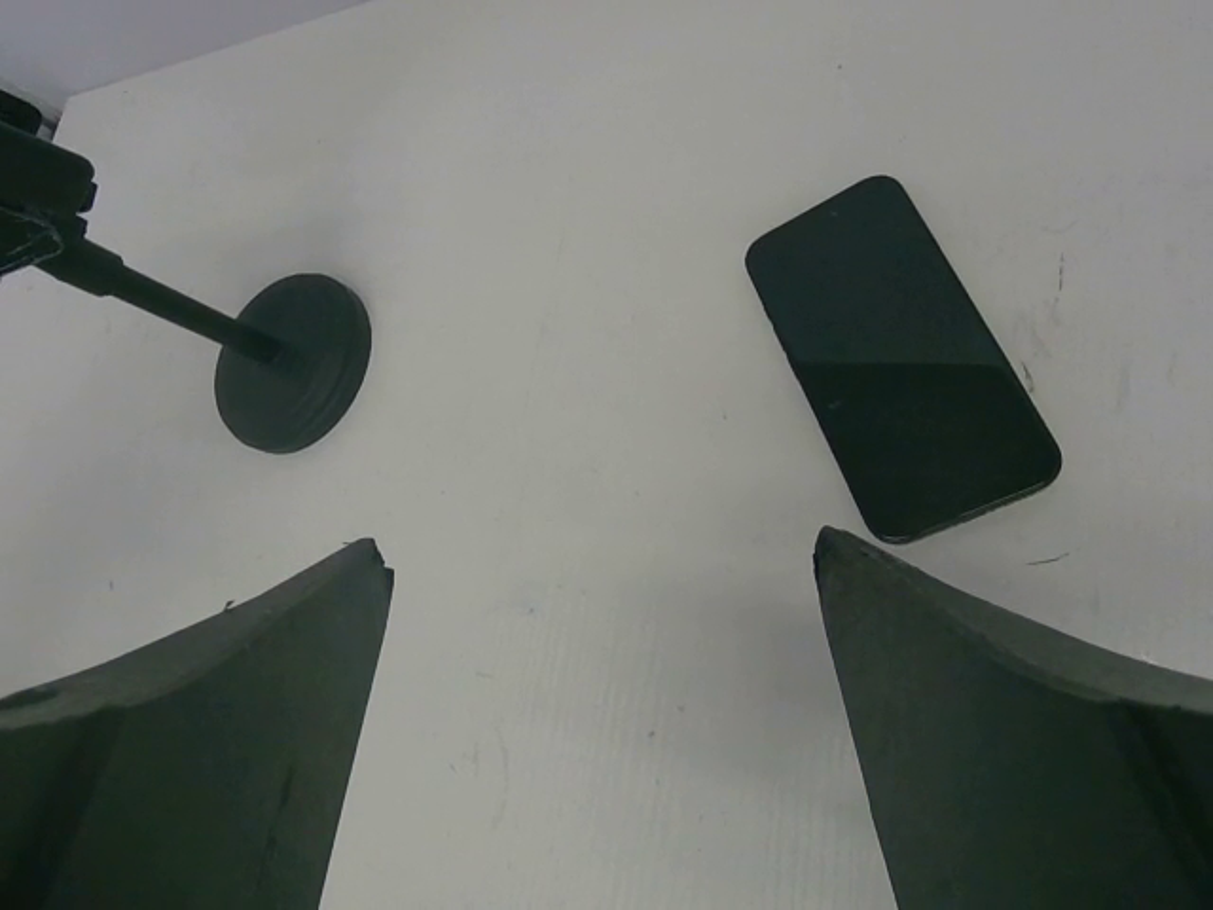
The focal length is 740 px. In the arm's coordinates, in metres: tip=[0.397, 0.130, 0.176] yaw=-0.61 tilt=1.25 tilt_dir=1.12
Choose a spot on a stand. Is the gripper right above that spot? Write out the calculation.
Stand: pixel (290, 361)
Spot straight below the gripper: (783, 632)
Offset right in the picture ~ -0.267 m
Offset up in the picture ~ 0.165 m
Picture right, in the arm's axes = (cos(yaw), sin(yaw)) = (cos(-0.61), sin(-0.61)) = (0.820, -0.573)
Picture up, in the arm's axes = (-sin(yaw), cos(yaw)) = (0.573, 0.820)
Move = offset right * picture right + offset up * picture up = -0.267 * (0.820, -0.573) + 0.165 * (0.573, 0.820) = (-0.124, 0.288) m
Goal = tip + move = (0.397, 0.130) + (-0.124, 0.288) = (0.273, 0.418) m
Length of the move = sqrt((-0.124)**2 + 0.288**2) = 0.314 m
Lined up (within 0.02 m)? 0.314 >= 0.02, so no
